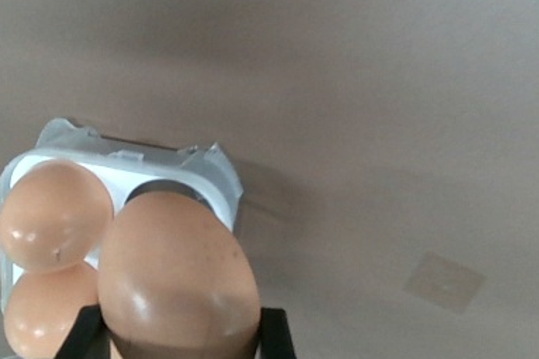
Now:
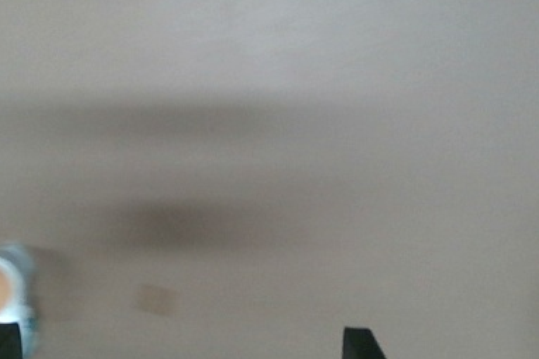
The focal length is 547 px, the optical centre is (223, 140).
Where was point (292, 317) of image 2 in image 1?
out of view
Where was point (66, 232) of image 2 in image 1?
[313, 146]
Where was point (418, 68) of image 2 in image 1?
out of view
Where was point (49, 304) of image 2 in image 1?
[257, 259]
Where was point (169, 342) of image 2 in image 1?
[447, 352]
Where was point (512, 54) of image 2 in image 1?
out of view
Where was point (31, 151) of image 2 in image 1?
out of view
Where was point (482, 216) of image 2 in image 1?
out of view
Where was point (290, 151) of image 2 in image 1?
out of view
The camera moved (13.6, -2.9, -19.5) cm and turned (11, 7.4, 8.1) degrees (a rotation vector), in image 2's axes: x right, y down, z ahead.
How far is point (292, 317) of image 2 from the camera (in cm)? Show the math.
Same point in image 1: out of view, so can't triangulate
Depth ≈ 44.1 cm
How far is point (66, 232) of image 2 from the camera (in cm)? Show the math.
Same point in image 1: (313, 146)
Lens distortion: small
With the camera's turn undone = (313, 146) rotated by (-11, -7.4, -8.1) degrees = (250, 244)
Disparity in x = 250 − 66 = 184 px
Pixels from centre = 250 − 223 = 27 px
Depth = (focal length × move right − pixels from centre × move ahead) / disparity = (547 × 13.6 − 27 × (-19.5)) / 184 = (7439.2 − (-526.5)) / 184 = 7965.7 / 184 = 43.3 cm
